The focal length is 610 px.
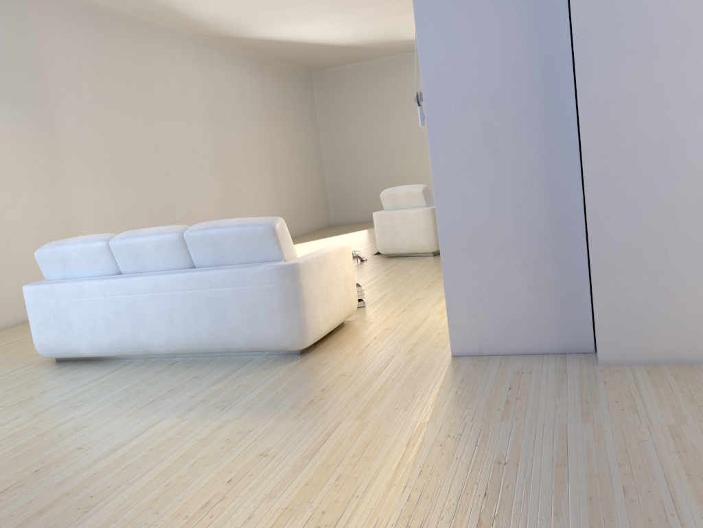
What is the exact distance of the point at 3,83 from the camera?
620 centimetres

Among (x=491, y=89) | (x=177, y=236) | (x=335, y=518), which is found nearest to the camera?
(x=335, y=518)

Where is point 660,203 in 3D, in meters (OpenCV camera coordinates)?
(1.34, -0.26, 2.64)

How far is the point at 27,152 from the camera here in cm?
642

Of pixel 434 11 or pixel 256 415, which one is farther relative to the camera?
pixel 434 11

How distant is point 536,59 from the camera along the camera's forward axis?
2877mm

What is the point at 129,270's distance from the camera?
4004 millimetres

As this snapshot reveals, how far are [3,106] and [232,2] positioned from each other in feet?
11.3

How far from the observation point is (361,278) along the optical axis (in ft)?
20.4

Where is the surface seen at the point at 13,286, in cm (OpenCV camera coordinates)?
(-341, 22, 613)

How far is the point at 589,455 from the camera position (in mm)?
2008

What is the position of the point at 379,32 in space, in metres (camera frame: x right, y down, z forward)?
(0.52, -4.21, 11.08)

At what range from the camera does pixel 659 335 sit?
2726 mm

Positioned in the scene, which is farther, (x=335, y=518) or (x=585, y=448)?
(x=585, y=448)

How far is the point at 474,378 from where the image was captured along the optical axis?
288 centimetres

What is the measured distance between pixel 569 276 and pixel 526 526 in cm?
160

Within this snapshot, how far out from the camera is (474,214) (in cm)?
309

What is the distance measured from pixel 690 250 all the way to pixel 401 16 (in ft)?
28.0

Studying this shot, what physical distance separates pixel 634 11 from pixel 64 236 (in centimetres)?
616

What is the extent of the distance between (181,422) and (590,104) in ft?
7.60

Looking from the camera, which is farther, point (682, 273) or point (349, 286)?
point (349, 286)

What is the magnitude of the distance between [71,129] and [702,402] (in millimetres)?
6881

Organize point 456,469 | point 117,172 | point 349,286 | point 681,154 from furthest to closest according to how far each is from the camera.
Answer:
1. point 117,172
2. point 349,286
3. point 681,154
4. point 456,469
